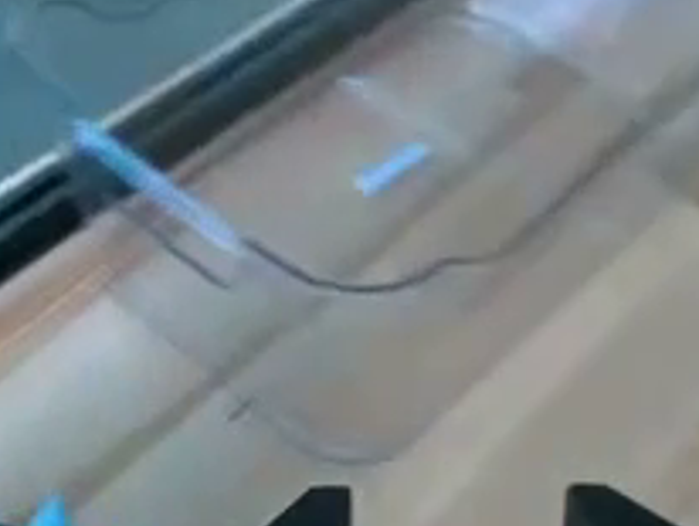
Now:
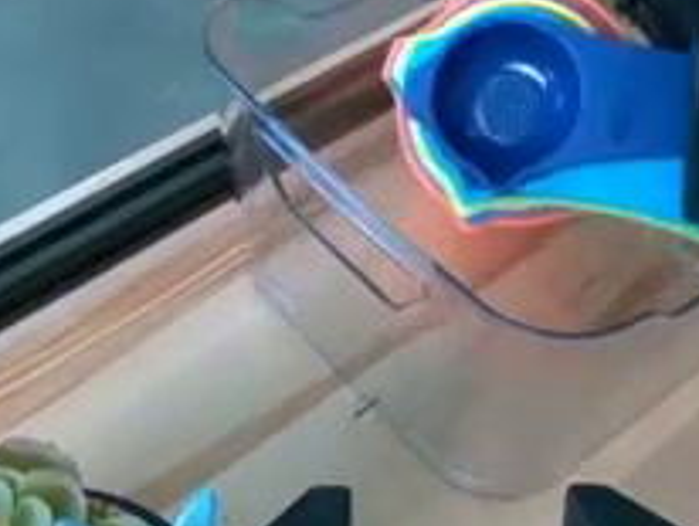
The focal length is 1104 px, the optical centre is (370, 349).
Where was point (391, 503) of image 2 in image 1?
[274, 499]
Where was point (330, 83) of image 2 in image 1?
[183, 95]
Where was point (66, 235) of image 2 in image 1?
out of view
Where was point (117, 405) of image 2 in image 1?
out of view
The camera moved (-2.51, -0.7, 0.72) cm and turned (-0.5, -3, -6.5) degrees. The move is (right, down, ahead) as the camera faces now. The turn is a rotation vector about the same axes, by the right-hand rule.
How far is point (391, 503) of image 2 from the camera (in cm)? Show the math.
In image 1: (274, 499)
Lens distortion: small
Corrected for the turn = (274, 499) rotated by (0.5, 3, 6.5) degrees = (316, 480)
Disparity in x = 316 − 391 = -75 px
Pixels from centre = 316 − 370 = -54 px
Depth = (focal length × move right − pixels from centre × move ahead) / disparity = (1104 × (-2.51) − (-54) × 0.72) / (-75) = (-2771.04 − (-38.88)) / (-75) = -2732.16 / (-75) = 36.4 cm
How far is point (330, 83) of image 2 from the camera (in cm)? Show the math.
In image 1: (183, 95)
Lens distortion: small
Corrected for the turn = (183, 95) rotated by (0.5, 3, 6.5) degrees = (272, 70)
Disparity in x = 272 − 330 = -58 px
Pixels from centre = 272 − 370 = -98 px
Depth = (focal length × move right − pixels from centre × move ahead) / disparity = (1104 × (-2.51) − (-98) × 0.72) / (-58) = (-2771.04 − (-70.56)) / (-58) = -2700.48 / (-58) = 46.6 cm
